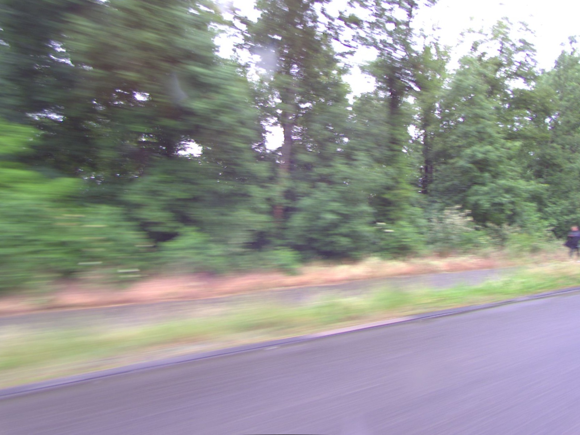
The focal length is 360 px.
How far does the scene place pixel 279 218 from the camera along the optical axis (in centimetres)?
1811

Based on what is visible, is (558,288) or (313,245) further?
(313,245)

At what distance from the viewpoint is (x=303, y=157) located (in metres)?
15.6

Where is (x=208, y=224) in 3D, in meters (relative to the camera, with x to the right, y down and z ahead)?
(-2.63, 0.22, 11.51)

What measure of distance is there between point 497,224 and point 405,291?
57.4ft

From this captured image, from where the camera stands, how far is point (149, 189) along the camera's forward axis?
10423 mm

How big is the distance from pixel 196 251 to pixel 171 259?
72 centimetres

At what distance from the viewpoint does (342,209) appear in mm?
13500

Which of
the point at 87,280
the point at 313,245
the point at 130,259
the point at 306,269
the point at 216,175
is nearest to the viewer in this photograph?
the point at 87,280

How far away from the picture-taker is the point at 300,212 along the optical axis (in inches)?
530

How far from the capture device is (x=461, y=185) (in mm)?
22608

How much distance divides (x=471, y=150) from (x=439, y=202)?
11.1ft

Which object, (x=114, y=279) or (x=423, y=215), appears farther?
(x=423, y=215)

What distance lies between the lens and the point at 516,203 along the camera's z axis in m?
20.5

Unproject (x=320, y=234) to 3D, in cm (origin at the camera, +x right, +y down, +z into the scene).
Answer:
(116, 63, 1379)

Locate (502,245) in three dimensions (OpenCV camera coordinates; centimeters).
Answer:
(993, 127, 1677)

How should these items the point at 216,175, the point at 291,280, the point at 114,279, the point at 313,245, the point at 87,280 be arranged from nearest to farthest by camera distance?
the point at 87,280, the point at 114,279, the point at 291,280, the point at 216,175, the point at 313,245

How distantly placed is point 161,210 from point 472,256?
1270cm

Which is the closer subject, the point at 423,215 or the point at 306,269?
the point at 306,269

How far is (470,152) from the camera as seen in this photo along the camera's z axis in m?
20.7

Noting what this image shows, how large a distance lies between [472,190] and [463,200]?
1673 mm

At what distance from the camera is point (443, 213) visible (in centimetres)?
1974

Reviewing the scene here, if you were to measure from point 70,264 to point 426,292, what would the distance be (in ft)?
26.3
